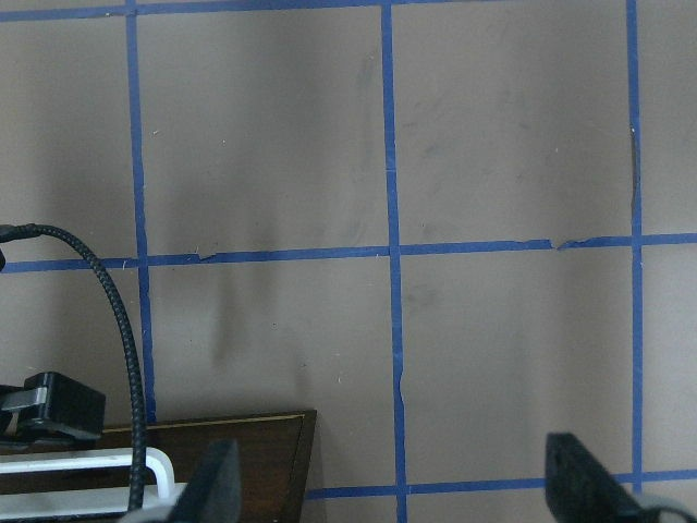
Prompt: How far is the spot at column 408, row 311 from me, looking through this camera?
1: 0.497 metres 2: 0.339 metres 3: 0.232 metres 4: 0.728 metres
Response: 1

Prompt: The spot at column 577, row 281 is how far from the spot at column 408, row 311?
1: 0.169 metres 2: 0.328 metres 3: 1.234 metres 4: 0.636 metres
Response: 1

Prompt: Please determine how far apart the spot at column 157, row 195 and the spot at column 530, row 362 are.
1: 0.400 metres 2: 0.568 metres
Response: 1

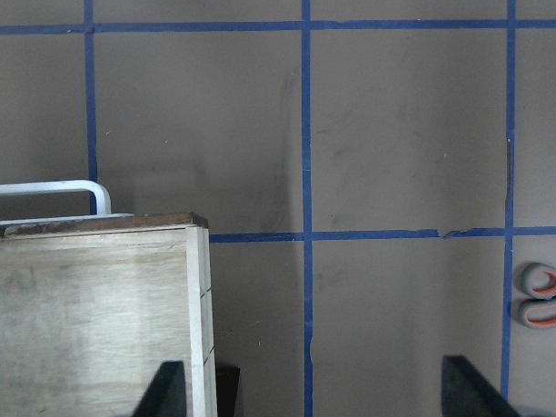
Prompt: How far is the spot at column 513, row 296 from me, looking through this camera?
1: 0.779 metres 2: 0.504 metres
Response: 2

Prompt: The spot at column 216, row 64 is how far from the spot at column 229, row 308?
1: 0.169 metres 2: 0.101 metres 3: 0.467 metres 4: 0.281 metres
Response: 4

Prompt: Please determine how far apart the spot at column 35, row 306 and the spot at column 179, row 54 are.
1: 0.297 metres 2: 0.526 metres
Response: 1

